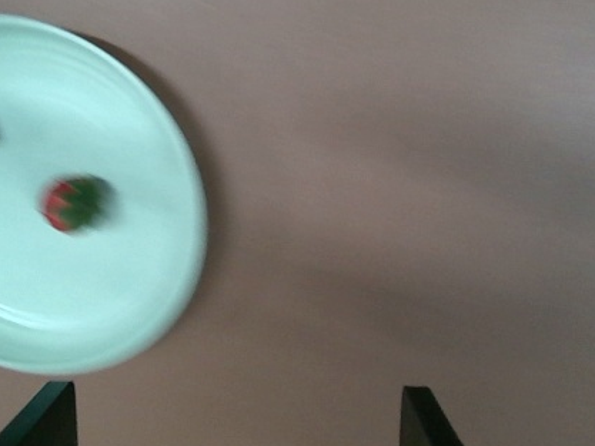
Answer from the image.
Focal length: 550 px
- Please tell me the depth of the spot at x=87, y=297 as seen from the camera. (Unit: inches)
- ~12.6 inches
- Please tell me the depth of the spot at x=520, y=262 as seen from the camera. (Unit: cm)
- ~31.1 centimeters
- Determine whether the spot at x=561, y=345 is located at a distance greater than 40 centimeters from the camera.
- No
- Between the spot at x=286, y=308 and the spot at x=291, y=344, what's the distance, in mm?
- ~24 millimeters
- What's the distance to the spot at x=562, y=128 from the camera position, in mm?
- ~286 millimeters
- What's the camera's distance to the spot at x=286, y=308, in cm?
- ~32.6 centimeters
